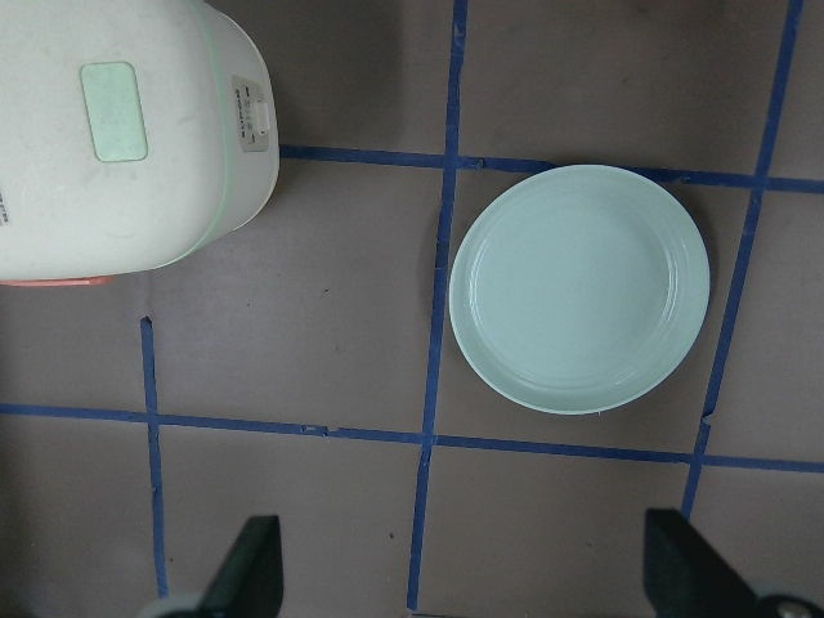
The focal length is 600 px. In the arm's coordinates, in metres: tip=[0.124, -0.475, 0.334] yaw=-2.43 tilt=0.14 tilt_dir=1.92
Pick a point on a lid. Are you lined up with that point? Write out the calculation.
Lid: at (112, 164)
Where the gripper would land: (450, 294)
Gap right in the image ≈ -0.166 m
Gap up in the image ≈ 0.100 m
Image right, in the arm's axes = (cos(yaw), sin(yaw)) = (cos(-2.43), sin(-2.43)) = (-0.757, -0.653)
Image up, in the arm's axes = (-sin(yaw), cos(yaw)) = (0.653, -0.757)
Move = gap right × image right + gap up × image up = -0.166 × (-0.757, -0.653) + 0.100 × (0.653, -0.757) = (0.191, 0.033) m
New position = tip + move = (0.124, -0.475) + (0.191, 0.033) = (0.315, -0.442) m
Distance to move = √(0.191² + 0.033²) = 0.194 m
Lined up (within 0.02 m)? 0.194 ≥ 0.02, so no
